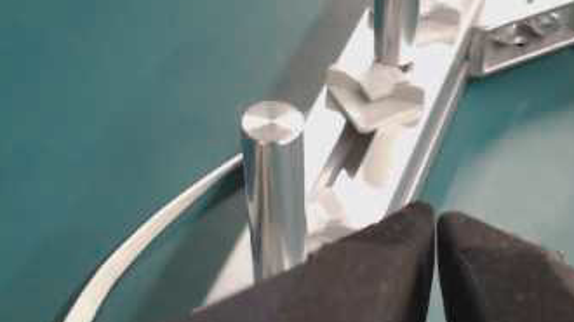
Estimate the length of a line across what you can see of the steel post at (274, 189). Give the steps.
Real size ≈ 1.1 cm
Edge pixels: (245, 190), (302, 189)
Apparent size = √((302 - 245)² + (190 - 189)²) = 57 px
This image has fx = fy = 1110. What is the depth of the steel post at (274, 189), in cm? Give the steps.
Distance = focal length · real size / apparent size = 1110 · 1.1 / 57 = 21.4 cm
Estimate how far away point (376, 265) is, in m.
0.118
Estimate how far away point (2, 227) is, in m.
0.286
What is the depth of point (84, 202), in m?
0.294
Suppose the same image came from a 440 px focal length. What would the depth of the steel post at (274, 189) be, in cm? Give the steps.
Distance = focal length · real size / apparent size = 440 · 1.1 / 57 = 8.5 cm
